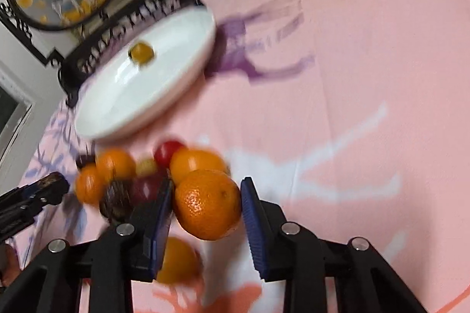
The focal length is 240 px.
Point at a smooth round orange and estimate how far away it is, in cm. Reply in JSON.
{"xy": [206, 207], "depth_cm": 10.5}
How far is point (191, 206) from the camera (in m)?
0.106
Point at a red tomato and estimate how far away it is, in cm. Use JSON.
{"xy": [166, 150], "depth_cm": 18.6}
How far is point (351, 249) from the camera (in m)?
0.061
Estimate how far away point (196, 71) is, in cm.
24.6
